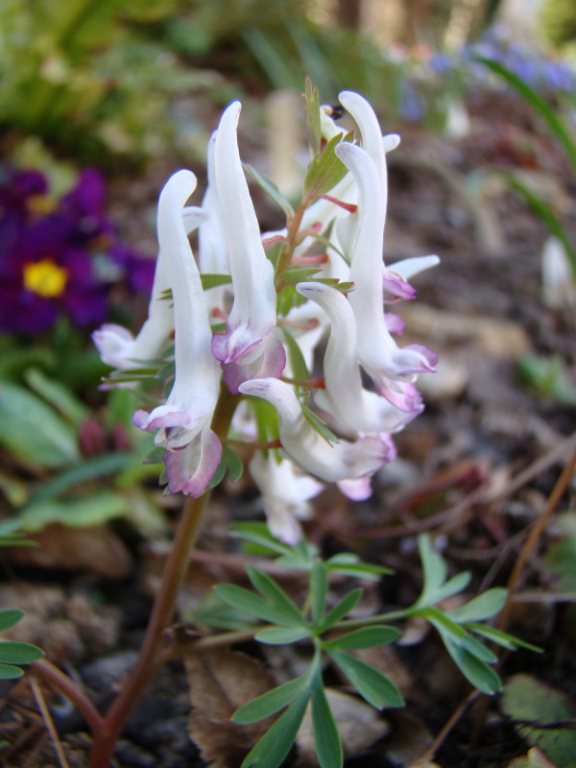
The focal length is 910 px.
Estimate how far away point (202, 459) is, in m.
0.070
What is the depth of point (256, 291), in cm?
6.9
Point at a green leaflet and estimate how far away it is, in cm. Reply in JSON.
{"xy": [271, 701], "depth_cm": 7.4}
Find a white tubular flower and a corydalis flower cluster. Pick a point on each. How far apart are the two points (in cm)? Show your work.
White tubular flower: at (188, 358), depth ≈ 7.0 cm
Corydalis flower cluster: at (282, 325), depth ≈ 7.6 cm
Difference across the image ≈ 0.8 cm
Depth difference = 7.6 - 7.0 = 0.6 cm
Distance = √(difference across the image² + depth difference²) = √(0.8² + 0.6²) = 1.0 cm
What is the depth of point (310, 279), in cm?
7.1
